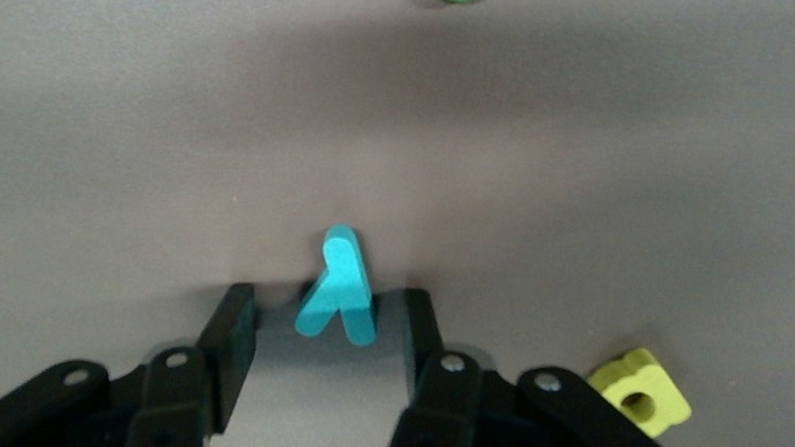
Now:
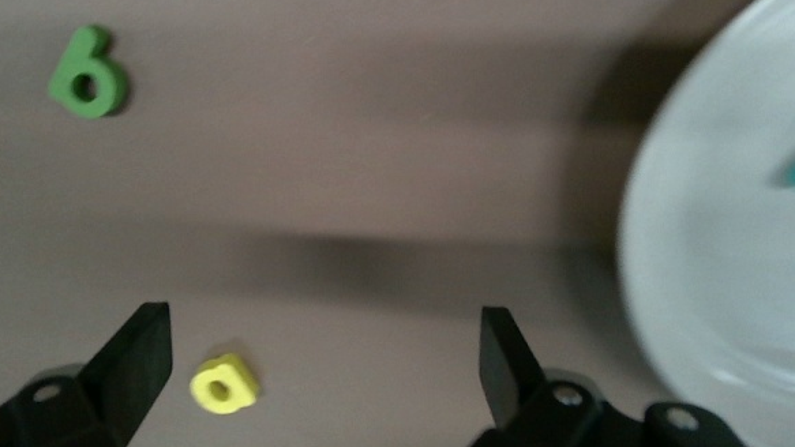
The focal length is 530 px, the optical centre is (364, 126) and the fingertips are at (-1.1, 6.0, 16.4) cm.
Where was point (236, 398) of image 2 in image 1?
[663, 413]
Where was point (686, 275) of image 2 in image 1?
out of view
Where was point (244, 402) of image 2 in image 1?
[674, 418]
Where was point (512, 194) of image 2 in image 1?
out of view
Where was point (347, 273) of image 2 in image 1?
out of view
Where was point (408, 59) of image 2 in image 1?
out of view
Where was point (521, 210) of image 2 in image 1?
out of view
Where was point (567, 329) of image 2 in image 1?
out of view
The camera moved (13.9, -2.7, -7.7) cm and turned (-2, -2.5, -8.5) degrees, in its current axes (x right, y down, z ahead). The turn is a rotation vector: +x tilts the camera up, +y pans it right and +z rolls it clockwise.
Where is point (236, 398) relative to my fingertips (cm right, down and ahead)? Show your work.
Match in image 1: (663, 413)
Lens distortion: small
Without the rotation = (663, 413) rotated by (2, 2.5, 8.5) degrees = (643, 439)
Disparity in x = 643 - 236 = 407 px
Pixels from centre = 643 - 364 = 279 px
Depth = (focal length · move right - pixels from centre · move ahead) / disparity = (530 · 13.9 - 279 · (-7.7)) / 407 = (7367 - (-2148.3)) / 407 = 9515.3 / 407 = 23.4 cm
Right of the camera ≈ -5.7 cm
Down from the camera ≈ 12.2 cm
Offset = (right, down, depth) - fingertips = (-5.7, 12.2, 23.4) - (-1.1, 6.0, 16.4) = (-4.6, 6.2, 7.0) cm
Would the fingertips close on that exact spot? no
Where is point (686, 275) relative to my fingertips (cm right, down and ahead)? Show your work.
Match in image 1: out of view, so can't triangulate
Depth ≈ 19.1 cm
Right of the camera ≈ 11.8 cm
Down from the camera ≈ 5.5 cm
Offset = (right, down, depth) - fingertips = (11.8, 5.5, 19.1) - (-1.1, 6.0, 16.4) = (12.9, -0.5, 2.7) cm
Would the fingertips close on that exact spot? no
